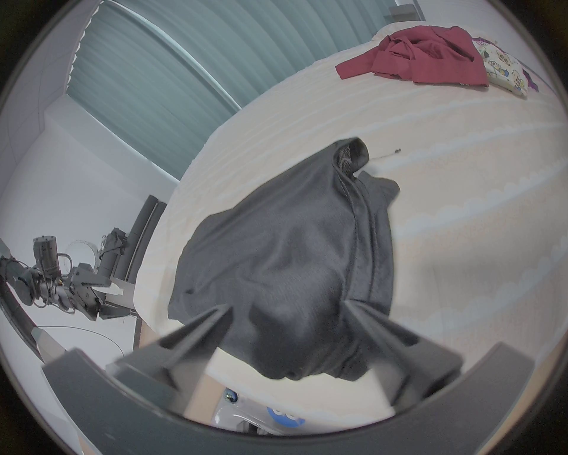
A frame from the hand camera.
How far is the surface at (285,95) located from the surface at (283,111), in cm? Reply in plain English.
Going straight from the surface at (285,95) to the surface at (283,111) covers 21.1 centimetres.

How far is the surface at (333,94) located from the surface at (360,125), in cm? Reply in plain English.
Going straight from the surface at (333,94) to the surface at (360,125) covers 20.1 centimetres.

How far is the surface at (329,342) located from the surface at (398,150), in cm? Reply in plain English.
Going straight from the surface at (329,342) to the surface at (398,150) covers 19.6 centimetres.

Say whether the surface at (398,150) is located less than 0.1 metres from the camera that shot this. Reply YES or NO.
NO

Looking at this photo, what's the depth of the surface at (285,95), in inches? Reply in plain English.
The depth of the surface at (285,95) is 19.8 inches.

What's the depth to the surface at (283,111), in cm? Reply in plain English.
The range from the camera to the surface at (283,111) is 39.5 centimetres.

